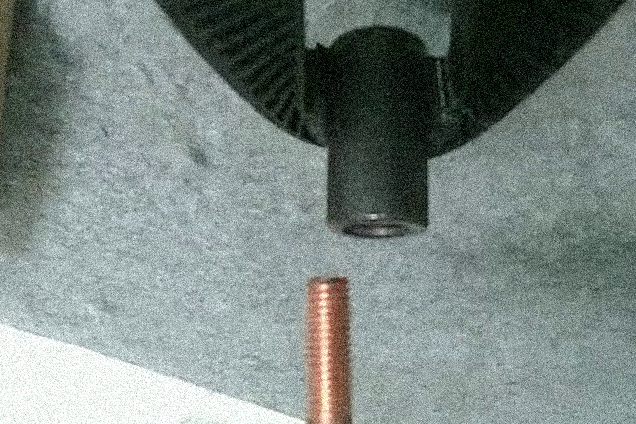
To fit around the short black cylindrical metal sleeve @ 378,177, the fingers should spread 1.9 cm.
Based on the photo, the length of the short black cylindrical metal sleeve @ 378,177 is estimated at 3.9 cm.
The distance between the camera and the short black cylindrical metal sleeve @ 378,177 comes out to 11.0 cm.
